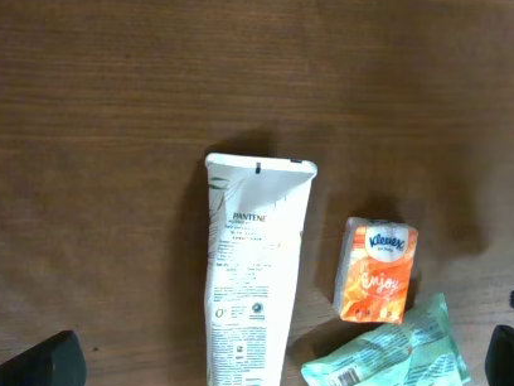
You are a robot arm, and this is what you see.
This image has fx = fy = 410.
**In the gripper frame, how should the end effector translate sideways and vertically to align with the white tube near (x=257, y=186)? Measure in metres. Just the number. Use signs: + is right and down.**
-0.019, 0.034

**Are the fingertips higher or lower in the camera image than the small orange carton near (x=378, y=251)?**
lower

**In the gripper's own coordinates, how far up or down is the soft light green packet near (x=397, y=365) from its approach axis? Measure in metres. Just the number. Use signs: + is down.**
0.173

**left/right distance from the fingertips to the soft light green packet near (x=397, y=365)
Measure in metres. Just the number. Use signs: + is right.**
0.084

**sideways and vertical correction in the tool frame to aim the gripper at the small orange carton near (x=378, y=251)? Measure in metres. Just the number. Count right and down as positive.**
0.066, 0.088

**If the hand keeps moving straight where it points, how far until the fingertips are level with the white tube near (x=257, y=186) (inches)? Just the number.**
6.9

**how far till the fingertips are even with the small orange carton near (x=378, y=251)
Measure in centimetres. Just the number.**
18.2

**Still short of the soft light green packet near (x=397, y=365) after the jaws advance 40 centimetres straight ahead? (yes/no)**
no

